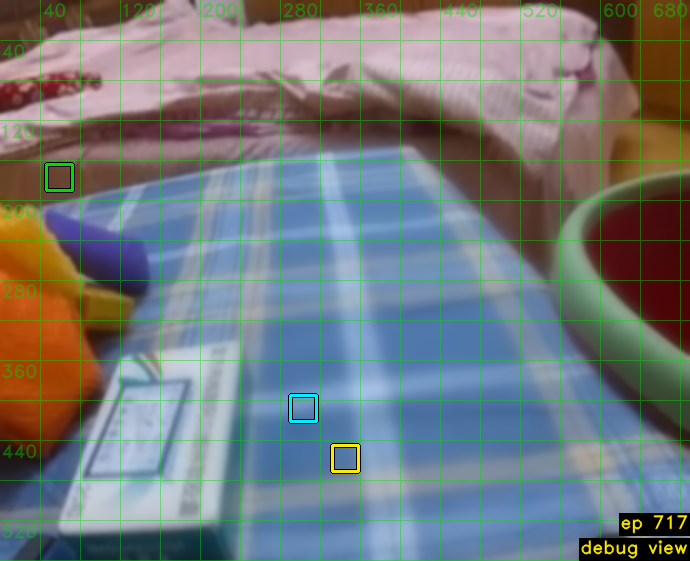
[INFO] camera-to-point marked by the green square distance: 1.222 meters
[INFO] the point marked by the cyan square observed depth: 0.216 meters
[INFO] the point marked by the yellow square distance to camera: 0.192 meters
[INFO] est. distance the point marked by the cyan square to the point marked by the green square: 1.208 meters
